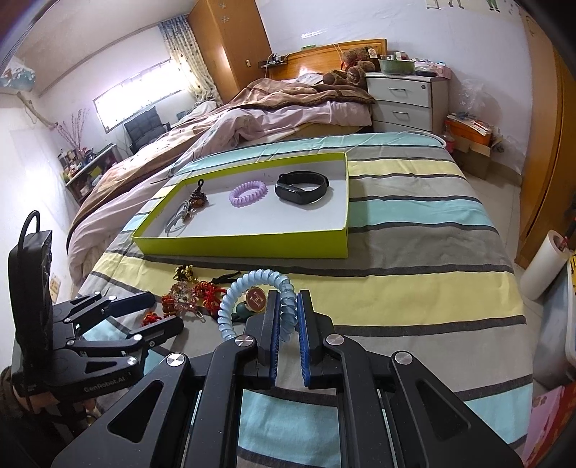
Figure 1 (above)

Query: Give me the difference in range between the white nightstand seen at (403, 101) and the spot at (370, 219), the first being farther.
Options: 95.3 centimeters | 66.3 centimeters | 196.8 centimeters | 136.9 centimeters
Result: 66.3 centimeters
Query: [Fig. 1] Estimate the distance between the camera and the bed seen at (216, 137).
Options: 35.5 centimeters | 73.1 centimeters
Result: 73.1 centimeters
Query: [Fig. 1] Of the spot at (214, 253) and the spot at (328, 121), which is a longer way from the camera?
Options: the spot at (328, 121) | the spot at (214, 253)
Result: the spot at (328, 121)
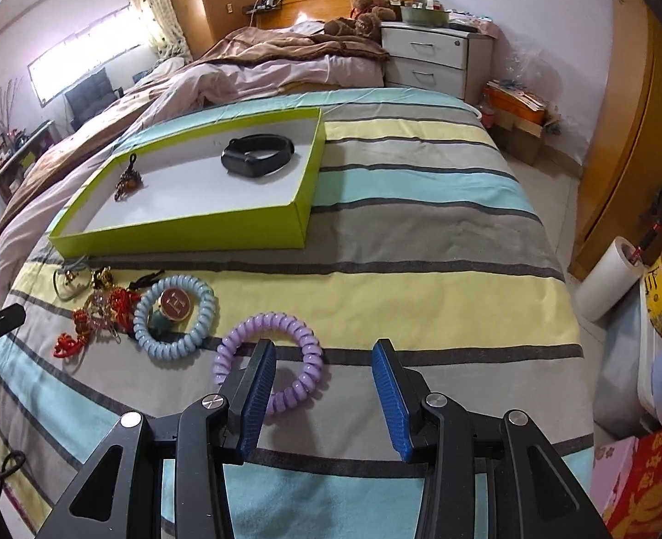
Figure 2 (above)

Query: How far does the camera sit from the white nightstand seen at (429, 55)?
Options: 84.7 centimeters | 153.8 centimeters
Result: 84.7 centimeters
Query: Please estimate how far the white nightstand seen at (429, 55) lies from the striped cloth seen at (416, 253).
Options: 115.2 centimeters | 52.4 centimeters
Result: 115.2 centimeters
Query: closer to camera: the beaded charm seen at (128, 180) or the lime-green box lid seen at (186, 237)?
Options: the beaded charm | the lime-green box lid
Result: the lime-green box lid
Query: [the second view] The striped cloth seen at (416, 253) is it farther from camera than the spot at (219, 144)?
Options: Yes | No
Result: No
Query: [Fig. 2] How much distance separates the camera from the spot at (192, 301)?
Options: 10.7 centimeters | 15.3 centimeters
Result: 15.3 centimeters
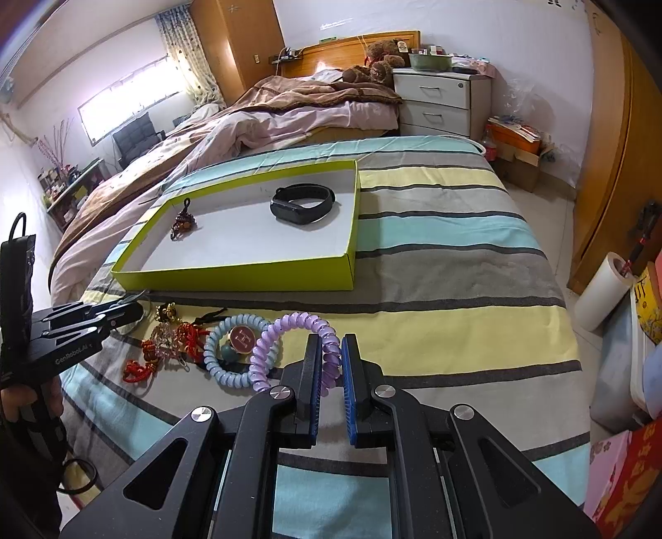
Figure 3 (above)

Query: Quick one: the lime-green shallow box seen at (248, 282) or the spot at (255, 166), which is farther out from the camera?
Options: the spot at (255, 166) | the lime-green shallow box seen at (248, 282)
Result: the spot at (255, 166)
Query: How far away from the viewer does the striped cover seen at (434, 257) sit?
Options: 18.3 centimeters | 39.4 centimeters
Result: 18.3 centimeters
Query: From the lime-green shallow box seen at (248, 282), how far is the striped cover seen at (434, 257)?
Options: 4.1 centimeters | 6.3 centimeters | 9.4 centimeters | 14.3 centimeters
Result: 14.3 centimeters
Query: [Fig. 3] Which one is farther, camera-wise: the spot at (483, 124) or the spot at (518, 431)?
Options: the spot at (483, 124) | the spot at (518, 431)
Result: the spot at (483, 124)
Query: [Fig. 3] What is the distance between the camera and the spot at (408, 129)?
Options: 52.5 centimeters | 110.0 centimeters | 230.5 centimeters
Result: 110.0 centimeters
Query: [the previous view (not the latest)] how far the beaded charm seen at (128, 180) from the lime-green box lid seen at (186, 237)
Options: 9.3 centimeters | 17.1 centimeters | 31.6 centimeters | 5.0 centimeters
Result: 17.1 centimeters
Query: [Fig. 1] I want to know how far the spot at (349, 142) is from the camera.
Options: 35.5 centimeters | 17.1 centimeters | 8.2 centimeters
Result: 35.5 centimeters
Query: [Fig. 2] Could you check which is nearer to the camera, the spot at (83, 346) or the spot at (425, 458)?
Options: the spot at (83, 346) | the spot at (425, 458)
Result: the spot at (425, 458)
